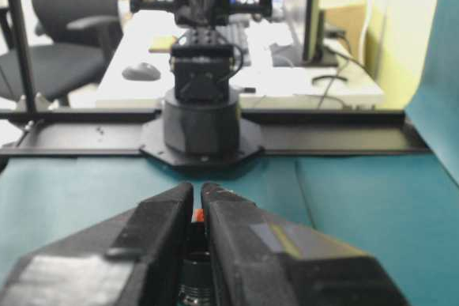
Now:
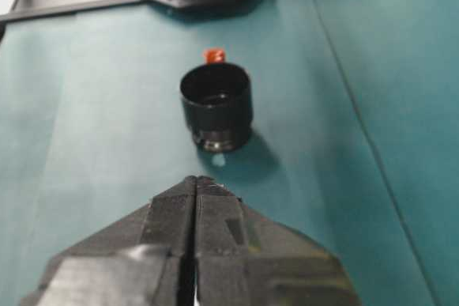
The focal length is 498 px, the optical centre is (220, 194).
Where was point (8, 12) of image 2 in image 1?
[13, 147]
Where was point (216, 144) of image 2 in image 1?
[196, 300]
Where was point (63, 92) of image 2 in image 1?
[53, 229]
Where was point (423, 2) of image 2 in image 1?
[395, 189]
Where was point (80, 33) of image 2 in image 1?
[79, 176]
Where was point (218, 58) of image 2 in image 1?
hidden
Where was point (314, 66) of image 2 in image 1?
hidden
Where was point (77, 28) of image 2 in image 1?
[76, 170]
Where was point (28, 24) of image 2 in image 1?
[31, 161]
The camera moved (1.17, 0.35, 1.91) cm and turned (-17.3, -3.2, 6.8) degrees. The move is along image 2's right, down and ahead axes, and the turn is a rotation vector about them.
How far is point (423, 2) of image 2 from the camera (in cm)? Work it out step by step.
In image 1: (395, 189)
Lens distortion: small
Without the rotation = (395, 189) rotated by (17.3, 3.2, -6.8) degrees = (427, 7)
Parallax in y = 7 − 2 = 5 px, too small to triangulate
Estimated depth ≈ 67.3 cm
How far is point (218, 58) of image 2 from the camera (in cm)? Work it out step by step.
In image 1: hidden, so can't triangulate
Estimated depth ≈ 57.0 cm
